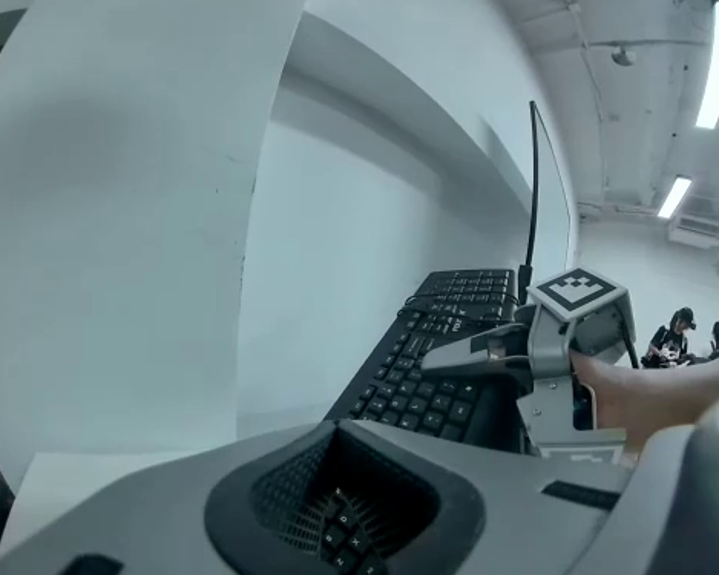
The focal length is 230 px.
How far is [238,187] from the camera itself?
251 millimetres

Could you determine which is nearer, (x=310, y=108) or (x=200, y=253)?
(x=200, y=253)

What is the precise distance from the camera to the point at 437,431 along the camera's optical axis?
0.18 m

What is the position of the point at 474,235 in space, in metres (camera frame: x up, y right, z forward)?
(0.233, 0.506, 0.982)

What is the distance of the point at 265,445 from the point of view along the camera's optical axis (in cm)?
7.3

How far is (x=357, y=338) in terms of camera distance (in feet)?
2.17

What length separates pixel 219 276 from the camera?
25.3 centimetres

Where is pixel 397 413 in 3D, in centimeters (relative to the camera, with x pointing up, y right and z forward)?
(-12.0, 3.9, 20.4)

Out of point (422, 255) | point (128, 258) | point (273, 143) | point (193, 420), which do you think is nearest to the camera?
point (128, 258)

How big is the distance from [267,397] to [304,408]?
0.401 feet

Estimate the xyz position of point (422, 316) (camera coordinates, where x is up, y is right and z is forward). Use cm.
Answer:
(-3.8, 8.5, 30.9)

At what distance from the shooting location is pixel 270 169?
0.45m

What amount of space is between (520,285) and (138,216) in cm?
83.7

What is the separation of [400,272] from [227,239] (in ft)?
1.82

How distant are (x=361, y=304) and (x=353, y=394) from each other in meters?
0.42

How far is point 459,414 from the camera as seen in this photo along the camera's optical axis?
182mm

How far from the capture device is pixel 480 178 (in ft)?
2.76

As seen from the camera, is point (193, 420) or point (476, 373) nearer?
point (476, 373)

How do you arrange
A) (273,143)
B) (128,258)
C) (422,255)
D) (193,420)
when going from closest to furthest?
(128,258) < (193,420) < (273,143) < (422,255)

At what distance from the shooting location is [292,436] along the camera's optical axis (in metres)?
0.08

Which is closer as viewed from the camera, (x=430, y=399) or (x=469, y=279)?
(x=430, y=399)

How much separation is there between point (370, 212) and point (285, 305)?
1.103 ft

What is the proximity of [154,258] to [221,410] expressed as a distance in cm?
23.0
